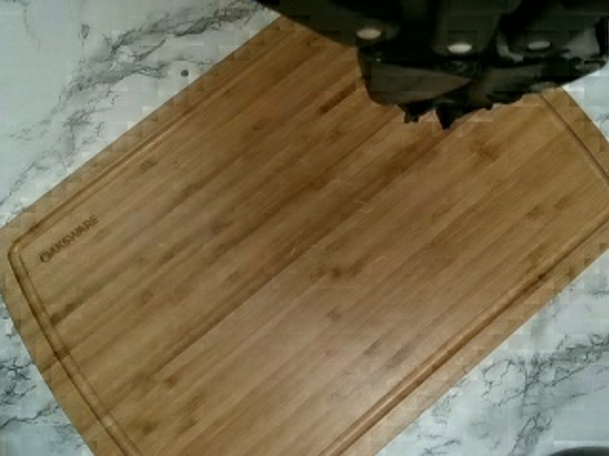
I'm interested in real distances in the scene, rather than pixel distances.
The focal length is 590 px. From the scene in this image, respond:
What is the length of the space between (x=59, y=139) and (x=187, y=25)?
0.452 feet

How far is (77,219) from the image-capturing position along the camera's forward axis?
1.455 feet

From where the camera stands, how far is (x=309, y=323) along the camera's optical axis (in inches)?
16.20

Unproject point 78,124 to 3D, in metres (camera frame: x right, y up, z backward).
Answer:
(-0.178, 0.082, -0.471)

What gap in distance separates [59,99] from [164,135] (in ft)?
0.321

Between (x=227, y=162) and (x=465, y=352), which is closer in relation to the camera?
(x=465, y=352)

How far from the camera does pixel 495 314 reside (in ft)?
1.330

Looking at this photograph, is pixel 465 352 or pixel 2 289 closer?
pixel 465 352

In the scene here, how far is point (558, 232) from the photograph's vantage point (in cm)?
41.2

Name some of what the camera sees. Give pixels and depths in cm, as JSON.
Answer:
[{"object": "bamboo cutting board", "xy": [314, 265], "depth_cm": 41.9}]

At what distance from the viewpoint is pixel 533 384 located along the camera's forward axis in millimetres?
406

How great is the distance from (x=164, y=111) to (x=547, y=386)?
34.5cm

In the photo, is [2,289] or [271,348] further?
[2,289]

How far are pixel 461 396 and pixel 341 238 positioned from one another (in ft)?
0.454

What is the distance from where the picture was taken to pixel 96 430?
40.9cm

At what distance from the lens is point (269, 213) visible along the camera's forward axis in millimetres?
430

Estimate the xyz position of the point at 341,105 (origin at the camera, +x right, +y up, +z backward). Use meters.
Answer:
(0.028, 0.093, -0.443)

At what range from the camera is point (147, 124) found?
17.95 inches
